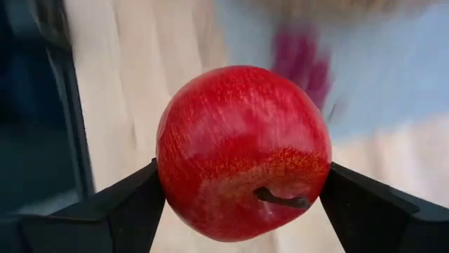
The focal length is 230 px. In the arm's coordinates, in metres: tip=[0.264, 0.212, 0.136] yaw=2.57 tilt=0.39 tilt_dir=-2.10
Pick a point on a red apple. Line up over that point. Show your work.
Red apple: at (243, 148)
Where the gripper would land: (245, 166)
Error right in the picture ≈ -0.003 m
Error up in the picture ≈ 0.010 m
Picture right, in the arm's axes = (cos(yaw), sin(yaw)) = (cos(2.57), sin(2.57)) = (-0.841, 0.541)
Picture up, in the arm's axes = (-sin(yaw), cos(yaw)) = (-0.541, -0.841)
Move = error right × picture right + error up × picture up = -0.003 × (-0.841, 0.541) + 0.010 × (-0.541, -0.841) = (-0.003, -0.010) m
Target = tip + move = (0.264, 0.212) + (-0.003, -0.010) = (0.261, 0.202) m
Distance to move = √((-0.003)² + (-0.010)²) = 0.010 m
Already lined up (within 0.02 m)? 0.010 < 0.02, so yes
